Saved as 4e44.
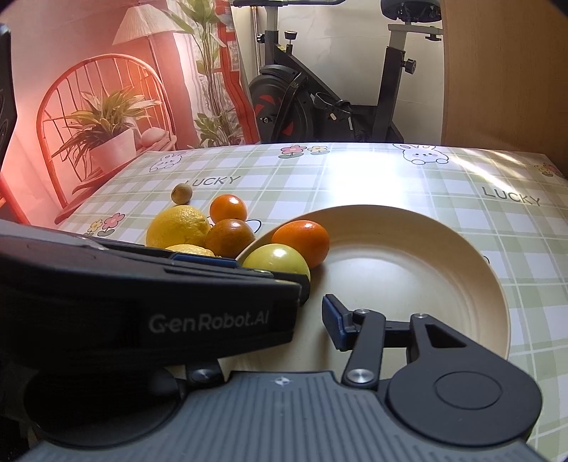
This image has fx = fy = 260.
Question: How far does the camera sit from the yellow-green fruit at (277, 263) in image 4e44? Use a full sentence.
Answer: From the lens, the yellow-green fruit at (277, 263) in image 4e44 is about 16.0 cm away.

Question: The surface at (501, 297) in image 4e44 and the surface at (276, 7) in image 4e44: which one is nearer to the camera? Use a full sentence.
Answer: The surface at (501, 297) in image 4e44 and the surface at (276, 7) in image 4e44 differ in depth, and the closer of them is the surface at (501, 297) in image 4e44.

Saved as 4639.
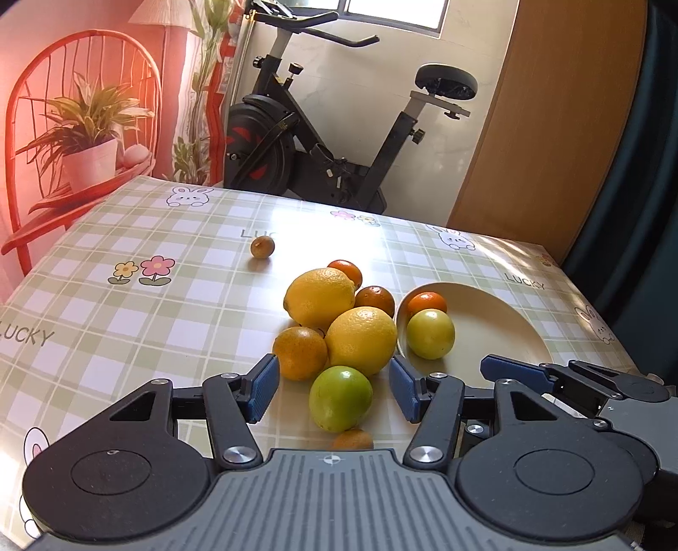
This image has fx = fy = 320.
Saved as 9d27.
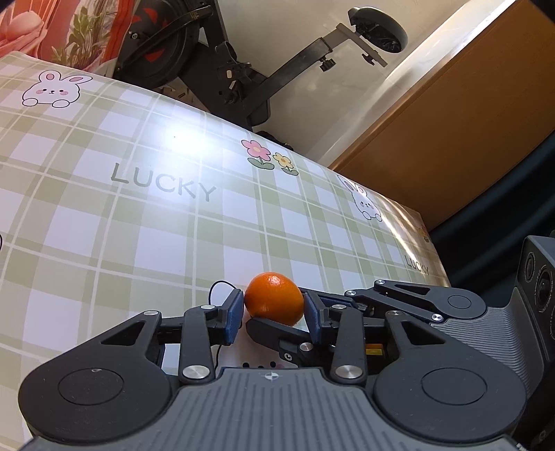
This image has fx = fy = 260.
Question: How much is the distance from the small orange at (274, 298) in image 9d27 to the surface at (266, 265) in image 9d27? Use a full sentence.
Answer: The small orange at (274, 298) in image 9d27 and the surface at (266, 265) in image 9d27 sit about 6.8 cm from each other.

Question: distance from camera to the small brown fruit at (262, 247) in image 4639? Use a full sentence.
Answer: The camera is separated from the small brown fruit at (262, 247) in image 4639 by 35.4 cm.

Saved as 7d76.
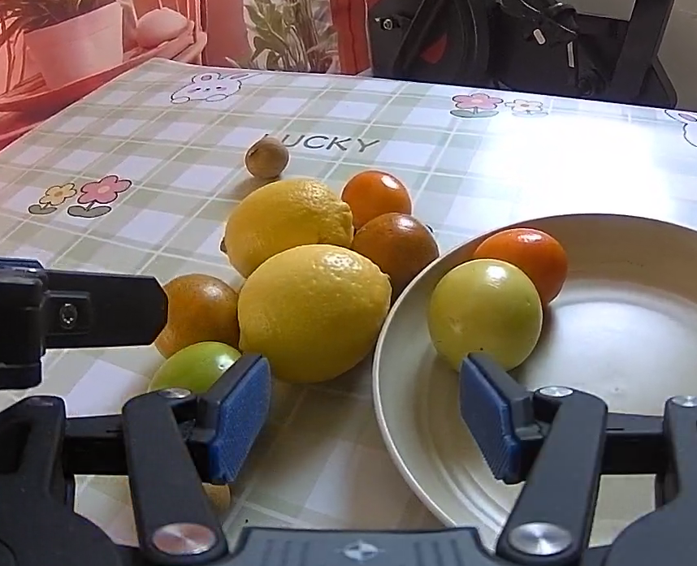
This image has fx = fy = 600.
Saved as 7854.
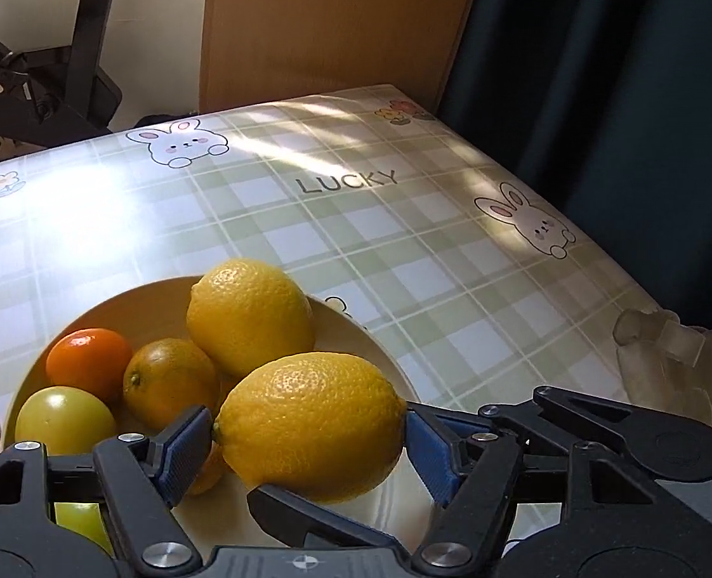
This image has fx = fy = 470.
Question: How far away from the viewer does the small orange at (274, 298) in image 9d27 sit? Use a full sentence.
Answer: The small orange at (274, 298) in image 9d27 is at a depth of 14.5 cm.

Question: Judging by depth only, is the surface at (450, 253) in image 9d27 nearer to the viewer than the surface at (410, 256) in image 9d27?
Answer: No

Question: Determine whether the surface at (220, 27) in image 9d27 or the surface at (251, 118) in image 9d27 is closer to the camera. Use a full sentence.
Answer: Looking at the surface at (220, 27) in image 9d27 and the surface at (251, 118) in image 9d27, the camera sits closer to the surface at (220, 27) in image 9d27.

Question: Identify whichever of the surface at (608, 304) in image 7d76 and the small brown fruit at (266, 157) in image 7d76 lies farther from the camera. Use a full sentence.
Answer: Comparing how far the surface at (608, 304) in image 7d76 and the small brown fruit at (266, 157) in image 7d76 are from the camera, the farther is the small brown fruit at (266, 157) in image 7d76.

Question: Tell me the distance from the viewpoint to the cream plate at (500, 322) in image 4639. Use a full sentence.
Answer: The cream plate at (500, 322) in image 4639 lies at roughly 34.2 cm from the camera.

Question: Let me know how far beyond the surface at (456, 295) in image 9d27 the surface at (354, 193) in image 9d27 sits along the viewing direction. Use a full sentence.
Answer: Relative to the surface at (456, 295) in image 9d27, the surface at (354, 193) in image 9d27 is further back by 24.8 cm.

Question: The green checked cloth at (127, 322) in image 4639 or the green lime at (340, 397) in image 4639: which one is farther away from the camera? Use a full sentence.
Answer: Of the green checked cloth at (127, 322) in image 4639 and the green lime at (340, 397) in image 4639, the camera is farther from the green checked cloth.

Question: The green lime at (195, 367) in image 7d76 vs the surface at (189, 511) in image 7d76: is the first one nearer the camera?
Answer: No

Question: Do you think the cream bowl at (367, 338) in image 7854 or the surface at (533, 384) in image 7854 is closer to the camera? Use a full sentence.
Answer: Depth-wise, of the cream bowl at (367, 338) in image 7854 and the surface at (533, 384) in image 7854, the nearer is the cream bowl at (367, 338) in image 7854.

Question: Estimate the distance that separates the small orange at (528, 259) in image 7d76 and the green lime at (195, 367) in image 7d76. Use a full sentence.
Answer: Measured in 3D, the distance from the small orange at (528, 259) in image 7d76 to the green lime at (195, 367) in image 7d76 is 14.4 cm.

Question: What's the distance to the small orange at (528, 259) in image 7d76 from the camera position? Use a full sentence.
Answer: The depth at the small orange at (528, 259) in image 7d76 is 25.4 cm.

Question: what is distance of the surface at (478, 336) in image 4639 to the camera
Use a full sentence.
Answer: Seen from the camera, the surface at (478, 336) in image 4639 lies at a depth of 32.9 cm.

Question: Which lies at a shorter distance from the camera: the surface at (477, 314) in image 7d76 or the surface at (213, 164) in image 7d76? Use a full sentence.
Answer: Of the surface at (213, 164) in image 7d76 and the surface at (477, 314) in image 7d76, the one nearer the lens is the surface at (477, 314) in image 7d76.

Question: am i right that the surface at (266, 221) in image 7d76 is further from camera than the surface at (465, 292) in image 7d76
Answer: Yes

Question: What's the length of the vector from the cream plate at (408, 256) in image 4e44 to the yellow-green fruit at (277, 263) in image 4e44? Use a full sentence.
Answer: The Euclidean distance from the cream plate at (408, 256) in image 4e44 to the yellow-green fruit at (277, 263) in image 4e44 measures 10.7 cm.

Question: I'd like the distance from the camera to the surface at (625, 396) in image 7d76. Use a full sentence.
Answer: The distance from the camera to the surface at (625, 396) in image 7d76 is 22.6 cm.

